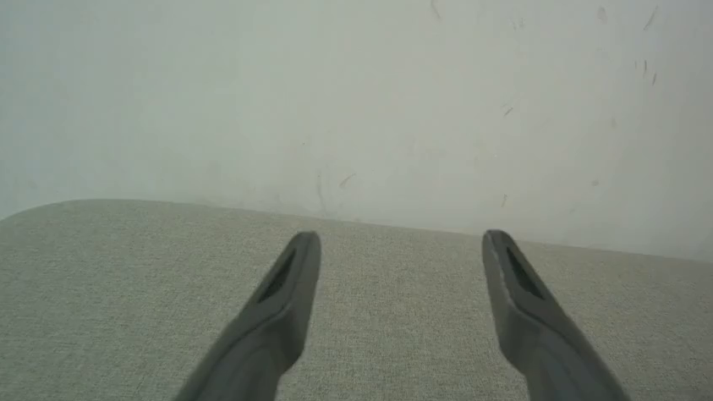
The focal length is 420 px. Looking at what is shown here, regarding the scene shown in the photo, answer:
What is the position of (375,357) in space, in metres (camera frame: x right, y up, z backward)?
(0.013, -0.100, -0.270)

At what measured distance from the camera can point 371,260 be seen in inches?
14.92

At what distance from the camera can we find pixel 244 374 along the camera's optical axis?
70mm

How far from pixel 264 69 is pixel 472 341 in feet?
1.317

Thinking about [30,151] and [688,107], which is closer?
[688,107]

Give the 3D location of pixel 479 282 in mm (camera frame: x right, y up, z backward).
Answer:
(107, -73, -357)

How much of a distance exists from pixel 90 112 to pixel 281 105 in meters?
0.244

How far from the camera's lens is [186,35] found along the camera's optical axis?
0.514 m

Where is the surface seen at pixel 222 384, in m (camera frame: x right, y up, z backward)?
(-0.020, -0.028, -0.067)

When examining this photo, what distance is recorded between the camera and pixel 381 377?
0.256 metres

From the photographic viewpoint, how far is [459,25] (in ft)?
1.566

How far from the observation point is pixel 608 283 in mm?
367

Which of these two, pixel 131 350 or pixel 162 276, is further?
pixel 162 276

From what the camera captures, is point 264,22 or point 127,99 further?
point 127,99

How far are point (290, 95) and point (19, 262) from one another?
1.025ft

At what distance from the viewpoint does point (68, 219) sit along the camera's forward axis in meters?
0.439

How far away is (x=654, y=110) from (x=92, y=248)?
25.45 inches

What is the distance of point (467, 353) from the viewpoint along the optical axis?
275 mm

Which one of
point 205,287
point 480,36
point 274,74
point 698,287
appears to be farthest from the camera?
point 274,74

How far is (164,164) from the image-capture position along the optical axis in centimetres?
59.7

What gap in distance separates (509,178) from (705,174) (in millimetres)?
293

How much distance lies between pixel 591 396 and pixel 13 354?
324mm

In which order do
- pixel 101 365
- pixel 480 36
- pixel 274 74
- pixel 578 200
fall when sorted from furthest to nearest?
pixel 578 200 → pixel 274 74 → pixel 480 36 → pixel 101 365
